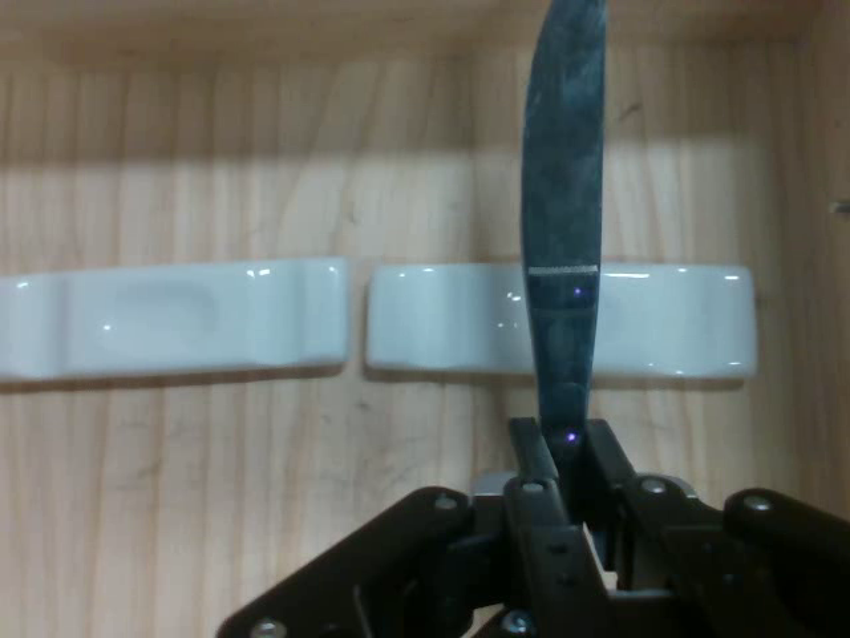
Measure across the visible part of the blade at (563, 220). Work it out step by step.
Actual size ≈ 1.7 cm
Endpoints: (522, 219), (601, 221)
Apparent size = √((601 - 522)² + (221 - 219)²) = 79 px
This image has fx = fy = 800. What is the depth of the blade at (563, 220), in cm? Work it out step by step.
Depth = focal length · actual size / apparent size = 800 · 1.7 / 79 = 17.2 cm
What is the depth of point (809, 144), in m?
0.246
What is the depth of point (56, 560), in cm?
24.9
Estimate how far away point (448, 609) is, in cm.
12.9
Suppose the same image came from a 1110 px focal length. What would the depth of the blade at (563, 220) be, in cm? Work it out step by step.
Depth = focal length · actual size / apparent size = 1110 · 1.7 / 79 = 23.9 cm
